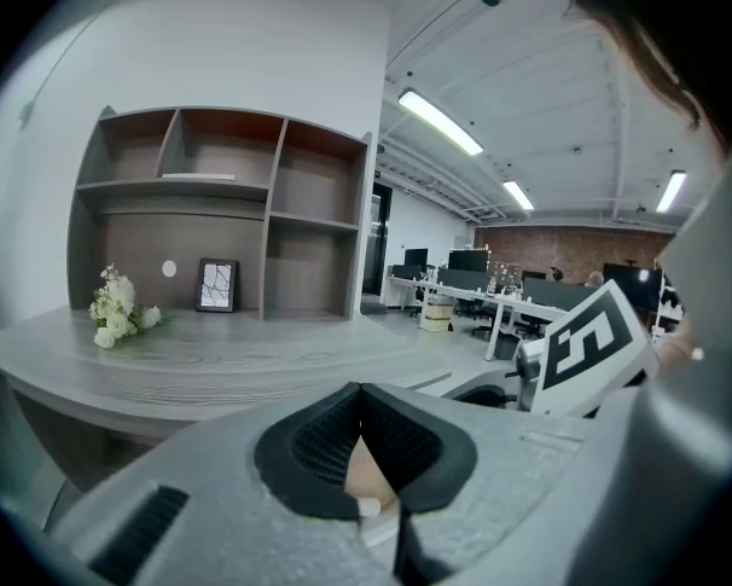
I need to know which of the surface at [325, 297] and the surface at [292, 249] is farther from the camera. Answer: the surface at [325, 297]
Measure how far the surface at [393, 157] and the surface at [394, 321] are from each other. Report lengths in m. Answer: 3.02 meters
Find the distance between the surface at [471, 228] and the camera. Report lengths in m. Answer: 4.99 meters
Let me know the depth of the surface at [416, 187]. Report lengths in m. Answer: 3.56 meters
For this image, determine the depth of the surface at [394, 321]. Report lengths in m. Answer: 3.35 meters
Report the depth value at the surface at [393, 157]. Report lengths in m. Answer: 2.82 meters
Say how far the surface at [416, 187] is from the surface at [471, 228]. Report lengths in m. Answer: 2.59 meters
